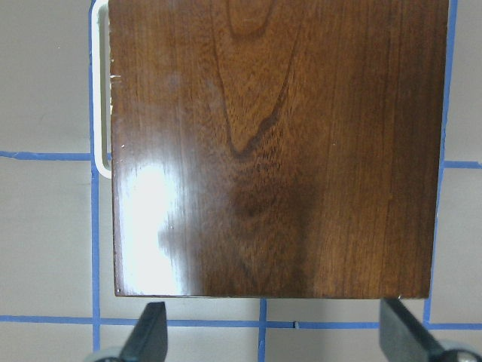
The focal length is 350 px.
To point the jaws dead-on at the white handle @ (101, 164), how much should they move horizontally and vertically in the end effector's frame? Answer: 14.7 centimeters left, then 5.5 centimeters up
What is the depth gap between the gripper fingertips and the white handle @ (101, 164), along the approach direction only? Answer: 17.3 centimeters
